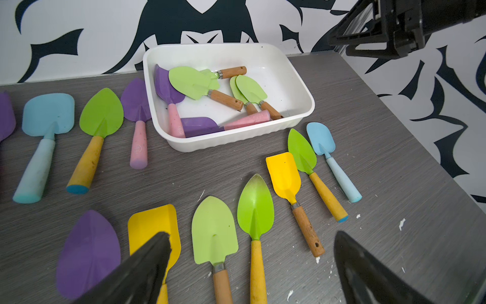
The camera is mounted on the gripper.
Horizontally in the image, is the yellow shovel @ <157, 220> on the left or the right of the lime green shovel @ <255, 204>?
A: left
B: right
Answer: A
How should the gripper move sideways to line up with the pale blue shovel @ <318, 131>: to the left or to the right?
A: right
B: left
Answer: A
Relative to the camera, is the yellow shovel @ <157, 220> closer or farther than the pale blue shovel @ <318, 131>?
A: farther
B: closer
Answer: B
